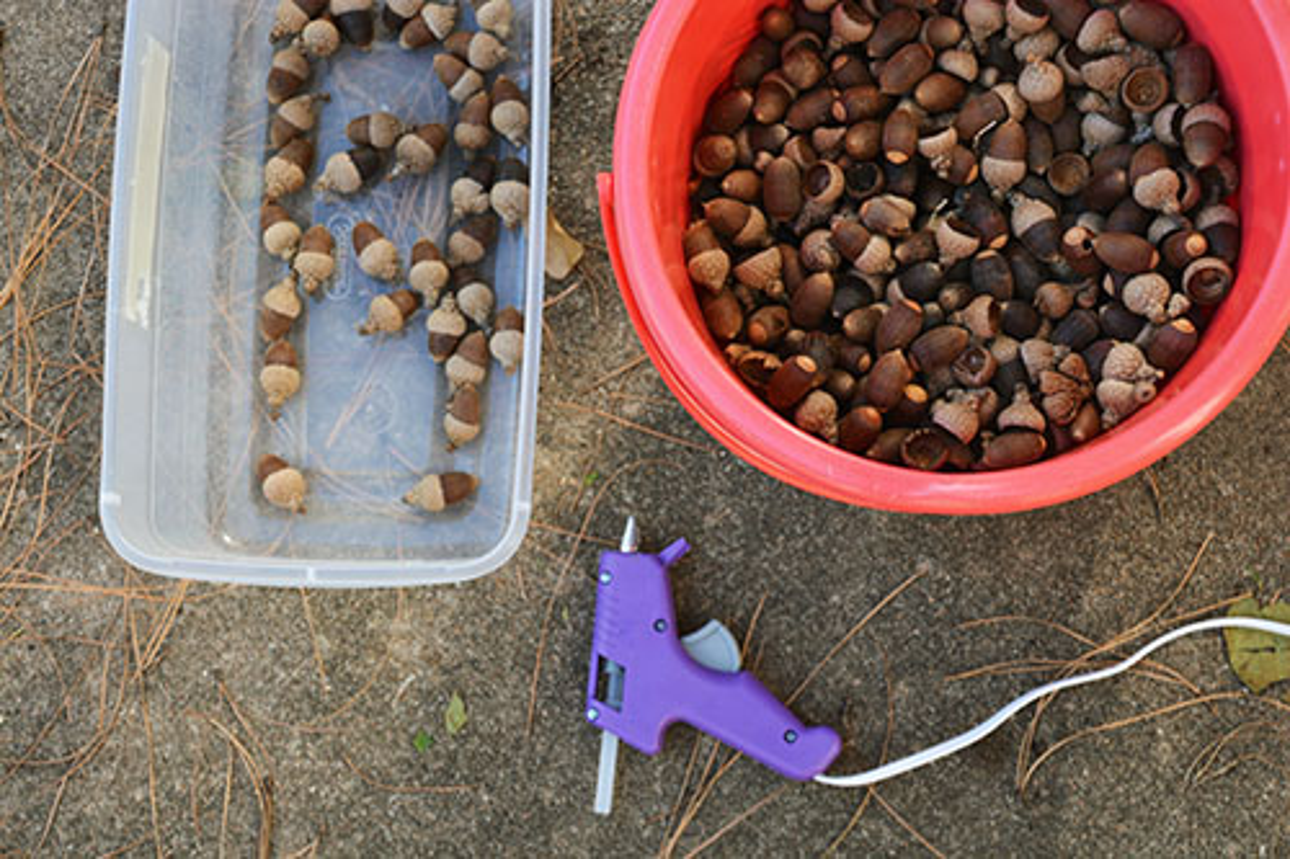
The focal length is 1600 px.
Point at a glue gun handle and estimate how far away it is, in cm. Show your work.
Position in the image: (757, 723)
Edges: (687, 682), (832, 762)
Span in pixels = √((832 − 687)² + (762 − 682)²) = 166 px
Physical span ≈ 7.8 cm
Distance from the camera = focal length × physical span ÷ span in pixels = 1600 × 7.8 ÷ 166 = 75.2 cm
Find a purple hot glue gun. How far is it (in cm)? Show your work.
Position in the image: (679, 677)
Edges: (597, 602), (806, 780)
Span in pixels = √((806 − 597)² + (780 − 602)²) = 275 px
Physical span ≈ 13.1 cm
Distance from the camera = focal length × physical span ÷ span in pixels = 1600 × 13.1 ÷ 275 = 76.2 cm
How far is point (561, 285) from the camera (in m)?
0.803
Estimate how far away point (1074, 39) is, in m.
0.710
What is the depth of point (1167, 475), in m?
0.783
